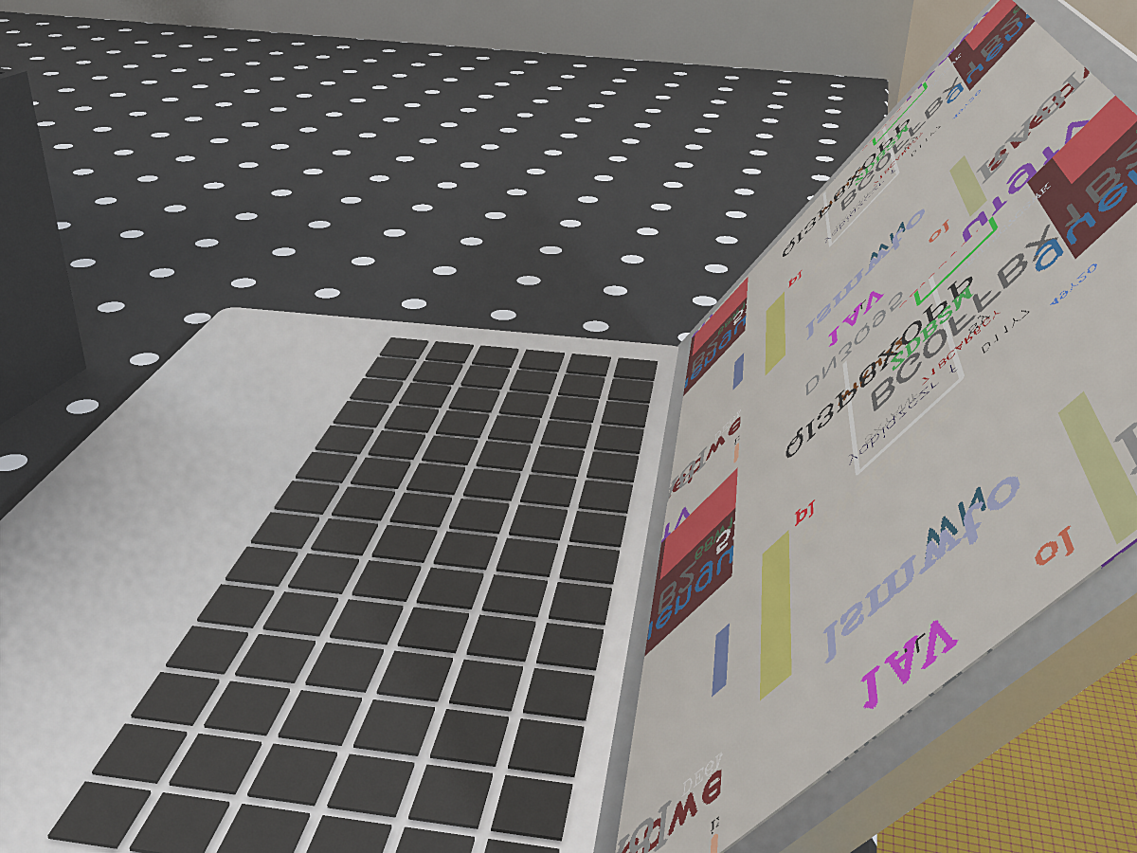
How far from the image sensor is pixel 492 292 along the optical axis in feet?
1.830

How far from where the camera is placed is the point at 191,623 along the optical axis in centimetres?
31.9

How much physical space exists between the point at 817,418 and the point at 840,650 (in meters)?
0.094

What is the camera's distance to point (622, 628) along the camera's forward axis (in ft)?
1.054

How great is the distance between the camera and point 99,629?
316 mm

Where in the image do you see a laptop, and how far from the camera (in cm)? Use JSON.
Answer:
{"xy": [621, 529], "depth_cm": 36.2}

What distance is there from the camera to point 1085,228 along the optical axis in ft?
0.777

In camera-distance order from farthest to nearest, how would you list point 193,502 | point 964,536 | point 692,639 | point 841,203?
point 841,203 → point 193,502 → point 692,639 → point 964,536

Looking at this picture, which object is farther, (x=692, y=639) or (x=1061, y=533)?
(x=692, y=639)

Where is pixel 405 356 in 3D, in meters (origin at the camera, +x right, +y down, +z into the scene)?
(-0.066, -0.028, 0.466)

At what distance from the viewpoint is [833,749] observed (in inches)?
7.80

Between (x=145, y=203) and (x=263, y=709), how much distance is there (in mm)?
450

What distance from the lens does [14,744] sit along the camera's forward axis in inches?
10.95

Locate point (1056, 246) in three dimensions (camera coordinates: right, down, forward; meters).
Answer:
(0.102, -0.038, 0.243)

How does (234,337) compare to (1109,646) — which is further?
(234,337)

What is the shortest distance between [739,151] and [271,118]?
0.331 meters

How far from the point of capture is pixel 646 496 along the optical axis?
1.250 feet

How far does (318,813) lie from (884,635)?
13.5 cm
